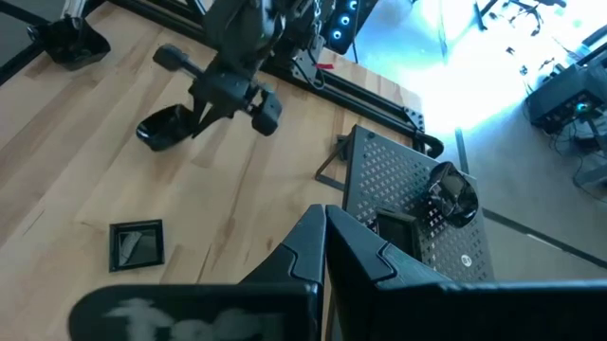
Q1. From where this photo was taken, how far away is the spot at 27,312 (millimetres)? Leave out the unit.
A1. 333

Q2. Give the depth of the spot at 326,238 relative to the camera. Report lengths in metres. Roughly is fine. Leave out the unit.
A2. 0.09

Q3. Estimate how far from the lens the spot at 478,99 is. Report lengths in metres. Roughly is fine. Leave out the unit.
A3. 2.95

